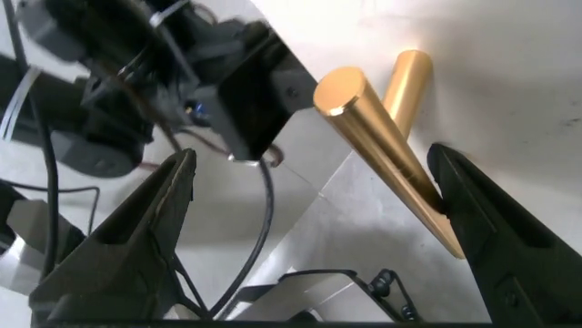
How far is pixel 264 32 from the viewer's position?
0.18m

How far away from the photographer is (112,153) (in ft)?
0.77

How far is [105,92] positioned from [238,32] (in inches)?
4.45

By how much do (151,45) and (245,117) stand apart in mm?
103

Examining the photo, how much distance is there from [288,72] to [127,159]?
0.16 meters

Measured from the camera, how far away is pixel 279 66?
0.17 meters

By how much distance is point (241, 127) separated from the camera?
0.17m

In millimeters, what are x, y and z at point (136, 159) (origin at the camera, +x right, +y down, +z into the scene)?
(-129, -2, 247)

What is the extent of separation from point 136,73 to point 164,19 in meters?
0.05

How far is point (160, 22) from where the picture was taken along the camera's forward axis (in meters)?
0.18

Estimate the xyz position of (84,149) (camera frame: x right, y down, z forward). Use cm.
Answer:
(-15.9, -1.0, 22.6)

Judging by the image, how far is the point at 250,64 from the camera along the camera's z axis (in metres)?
0.17

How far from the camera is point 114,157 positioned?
236 millimetres

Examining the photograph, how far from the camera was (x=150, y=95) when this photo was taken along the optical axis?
0.22 meters

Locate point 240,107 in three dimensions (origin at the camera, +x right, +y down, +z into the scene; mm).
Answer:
(-28, -30, 165)

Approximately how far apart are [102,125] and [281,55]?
15.2 cm

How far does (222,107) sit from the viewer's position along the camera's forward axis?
0.518ft

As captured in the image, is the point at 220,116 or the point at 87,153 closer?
the point at 220,116

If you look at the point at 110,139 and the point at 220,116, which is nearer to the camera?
the point at 220,116

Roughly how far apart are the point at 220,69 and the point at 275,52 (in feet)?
0.11
